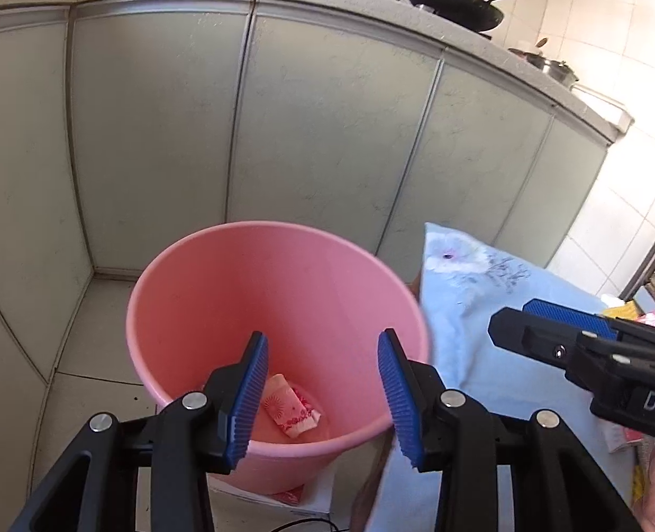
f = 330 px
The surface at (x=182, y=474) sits 5 cm from the camera.
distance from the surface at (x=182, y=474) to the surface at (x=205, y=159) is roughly 67 cm
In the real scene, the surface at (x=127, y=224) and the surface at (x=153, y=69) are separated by 37 cm, point to point.
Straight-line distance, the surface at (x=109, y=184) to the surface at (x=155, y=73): 27 cm.
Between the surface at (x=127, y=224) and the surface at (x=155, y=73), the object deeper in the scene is the surface at (x=127, y=224).
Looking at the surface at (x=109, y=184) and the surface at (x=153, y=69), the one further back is the surface at (x=109, y=184).
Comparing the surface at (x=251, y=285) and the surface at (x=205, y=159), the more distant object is the surface at (x=205, y=159).
